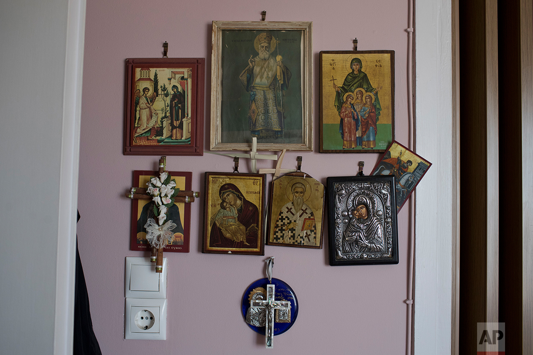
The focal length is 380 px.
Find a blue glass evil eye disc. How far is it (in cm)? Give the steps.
Location: (279, 296)
Endpoints: (250, 284), (294, 322)
Apparent size = √((294 − 250)² + (322 − 284)²) = 58 px
True size ≈ 11.4 cm
Distance = focal length × true size / apparent size = 380 × 11.4 / 58 = 74.7 cm
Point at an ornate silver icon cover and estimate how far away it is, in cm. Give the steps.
Location: (362, 220)
Endpoints: (358, 176), (365, 263)
Apparent size = √((365 − 358)² + (263 − 176)²) = 87 px
True size ≈ 17.3 cm
Distance = focal length × true size / apparent size = 380 × 17.3 / 87 = 75.6 cm
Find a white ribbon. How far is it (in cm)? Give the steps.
Location: (159, 233)
Endpoints: (146, 232), (173, 233)
Apparent size = √((173 − 146)² + (233 − 232)²) = 27 px
True size ≈ 5.3 cm
Distance = focal length × true size / apparent size = 380 × 5.3 / 27 = 74.6 cm
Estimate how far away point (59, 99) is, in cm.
60.3
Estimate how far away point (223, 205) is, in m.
0.757
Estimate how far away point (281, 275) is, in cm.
76.4
